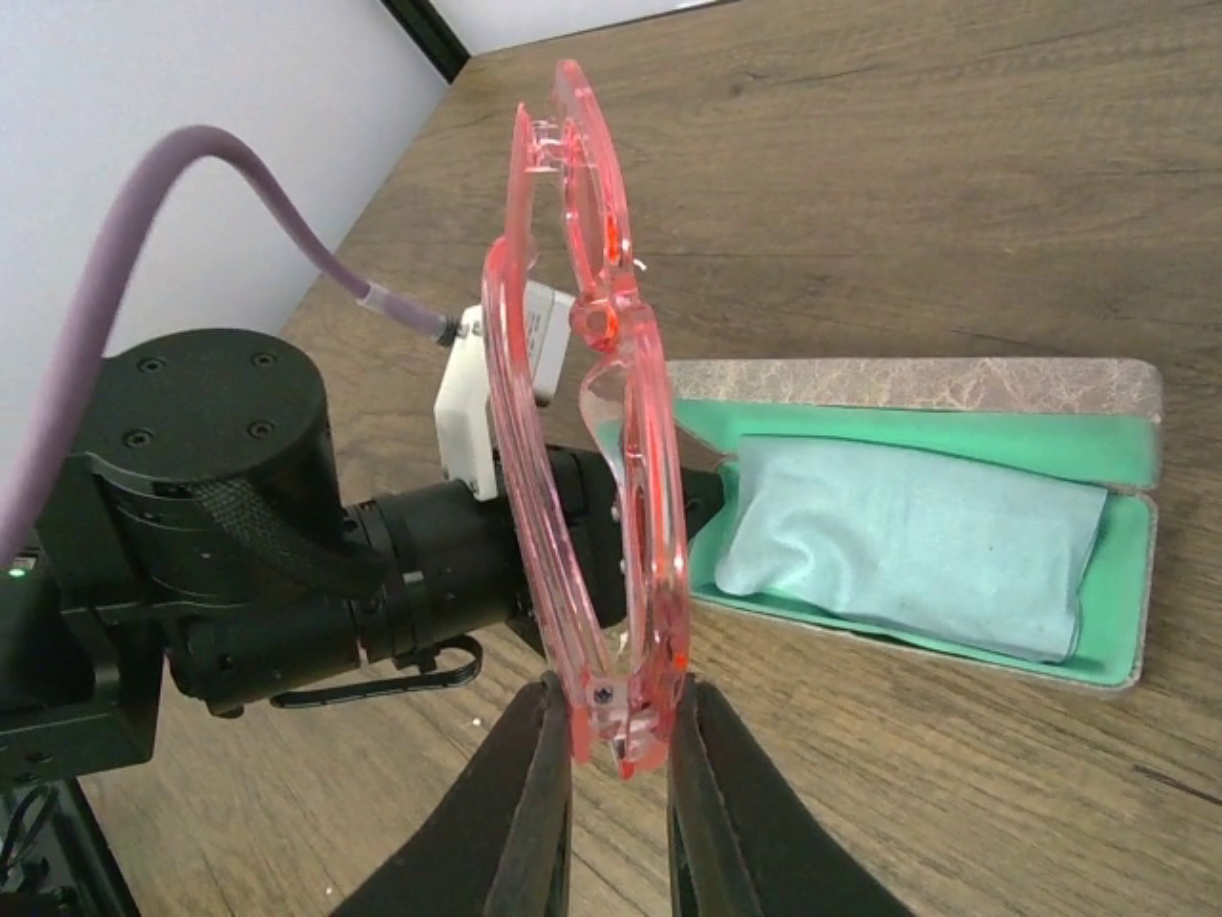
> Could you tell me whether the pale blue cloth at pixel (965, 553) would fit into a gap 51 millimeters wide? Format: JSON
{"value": false}
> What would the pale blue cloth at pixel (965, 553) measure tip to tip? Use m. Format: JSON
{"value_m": 0.122}
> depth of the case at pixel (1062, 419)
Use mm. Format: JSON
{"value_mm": 200}
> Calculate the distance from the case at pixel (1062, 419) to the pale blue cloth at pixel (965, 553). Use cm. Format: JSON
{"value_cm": 7.7}
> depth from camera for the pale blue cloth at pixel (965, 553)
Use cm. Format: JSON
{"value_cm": 26.3}
